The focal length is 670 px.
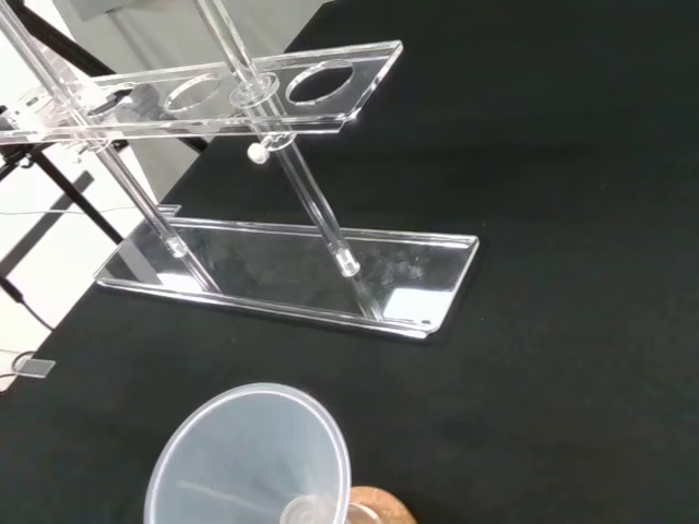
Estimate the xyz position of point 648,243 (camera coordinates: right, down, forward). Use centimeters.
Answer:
(20.8, -1.3, 47.3)

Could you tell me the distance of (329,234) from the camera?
522mm

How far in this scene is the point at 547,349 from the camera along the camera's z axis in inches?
17.51

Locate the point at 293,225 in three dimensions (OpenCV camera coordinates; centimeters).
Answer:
(-5.8, -3.7, 65.3)

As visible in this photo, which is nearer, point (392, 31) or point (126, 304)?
point (126, 304)

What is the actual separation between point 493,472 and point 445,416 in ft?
0.168

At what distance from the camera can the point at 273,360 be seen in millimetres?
538

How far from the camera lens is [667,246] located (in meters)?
0.465

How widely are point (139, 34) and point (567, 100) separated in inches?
50.48

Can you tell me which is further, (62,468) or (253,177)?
(253,177)

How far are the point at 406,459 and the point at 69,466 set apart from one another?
292 millimetres

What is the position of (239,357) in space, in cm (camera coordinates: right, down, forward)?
(-9.4, 7.9, 55.5)

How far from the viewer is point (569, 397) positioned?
415 mm

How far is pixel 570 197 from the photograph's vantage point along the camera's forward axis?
53.4 centimetres

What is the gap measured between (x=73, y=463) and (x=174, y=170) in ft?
4.261

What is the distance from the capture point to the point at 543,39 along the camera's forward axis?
0.710m

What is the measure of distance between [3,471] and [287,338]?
0.271 meters

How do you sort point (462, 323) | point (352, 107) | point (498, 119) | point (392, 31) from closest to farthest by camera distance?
point (352, 107) → point (462, 323) → point (498, 119) → point (392, 31)

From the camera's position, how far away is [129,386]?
0.585 meters

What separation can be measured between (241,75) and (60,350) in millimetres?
392

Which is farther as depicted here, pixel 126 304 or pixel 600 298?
pixel 126 304

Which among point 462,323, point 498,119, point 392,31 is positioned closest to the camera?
point 462,323

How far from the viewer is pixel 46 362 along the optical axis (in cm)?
65.9
